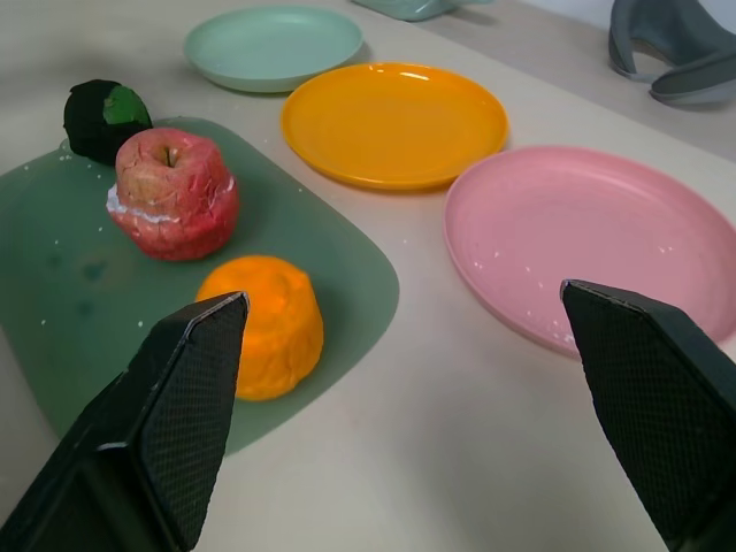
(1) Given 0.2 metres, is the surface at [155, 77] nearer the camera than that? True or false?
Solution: False
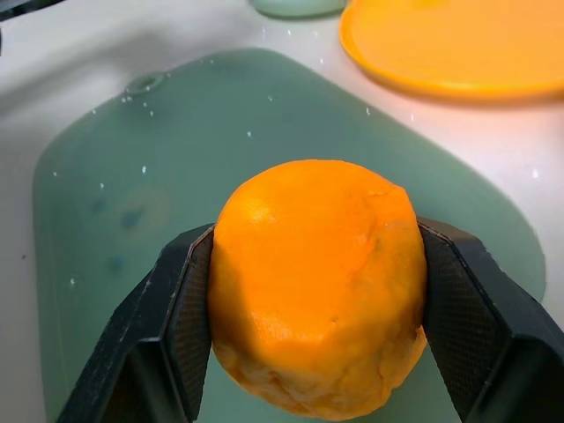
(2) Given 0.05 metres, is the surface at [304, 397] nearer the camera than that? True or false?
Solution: False
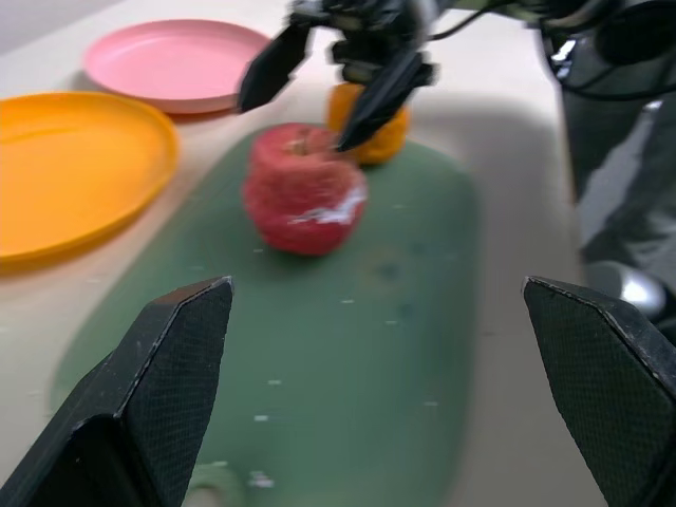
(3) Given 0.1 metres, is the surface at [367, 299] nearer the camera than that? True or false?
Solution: False
